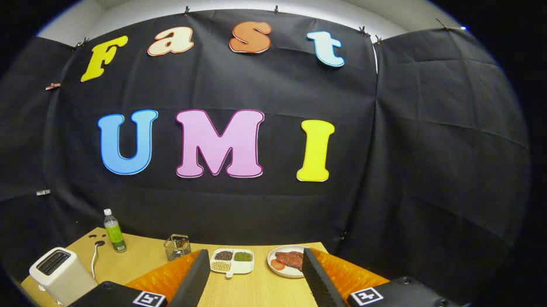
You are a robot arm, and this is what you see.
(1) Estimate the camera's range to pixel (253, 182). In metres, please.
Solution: It's about 0.826 m away.
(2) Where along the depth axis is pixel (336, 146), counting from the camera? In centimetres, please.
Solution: Close to 92.2 cm.
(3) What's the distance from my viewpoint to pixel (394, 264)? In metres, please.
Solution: 0.667 m.
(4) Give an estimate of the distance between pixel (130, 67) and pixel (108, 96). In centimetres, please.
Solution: The distance is about 20.3 cm.
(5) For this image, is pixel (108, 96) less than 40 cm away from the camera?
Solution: No
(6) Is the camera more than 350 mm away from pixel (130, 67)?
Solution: Yes
